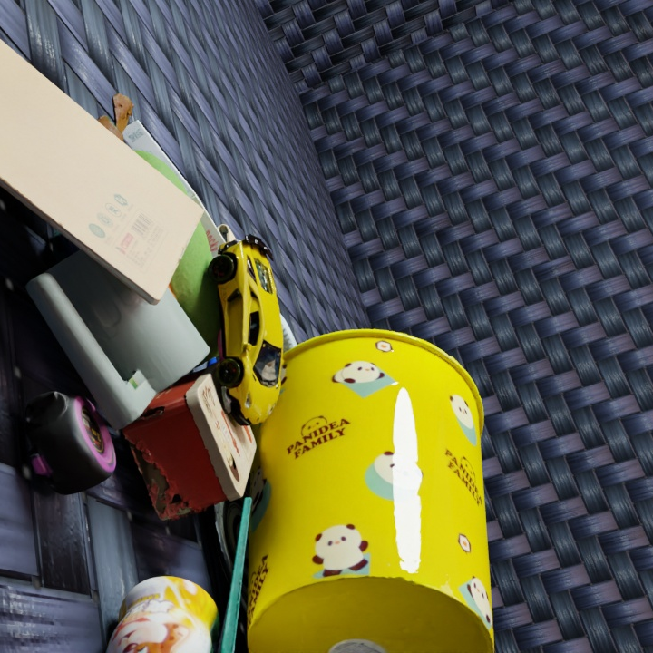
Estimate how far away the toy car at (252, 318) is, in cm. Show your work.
Edge pixels: (245, 237), (256, 425)
Actual size ~ 15.2 cm
Apparent size = sqrt((256 - 245)**2 + (425 - 237)**2) = 188 px
Focal length ~ 830 px
Depth = focal length * actual size / apparent size = 830 * 15.2 / 188 = 67.1 cm
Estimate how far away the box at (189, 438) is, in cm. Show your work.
Edge pixels: (169, 387), (217, 504)
Actual size ~ 9.9 cm
Apparent size = sqrt((217 - 169)**2 + (504 - 387)**2) = 126 px
Depth = focal length * actual size / apparent size = 830 * 9.9 / 126 = 65.2 cm
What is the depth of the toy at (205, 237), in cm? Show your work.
Edge pixels: (113, 97), (219, 352)
Actual size ~ 23.2 cm
Apparent size = sqrt((219 - 113)**2 + (352 - 97)**2) = 276 px
Depth = focal length * actual size / apparent size = 830 * 23.2 / 276 = 69.8 cm
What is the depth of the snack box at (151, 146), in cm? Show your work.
Edge pixels: (127, 124), (222, 244)
Actual size ~ 15.5 cm
Apparent size = sqrt((222 - 127)**2 + (244 - 124)**2) = 153 px
Depth = focal length * actual size / apparent size = 830 * 15.5 / 153 = 84.1 cm
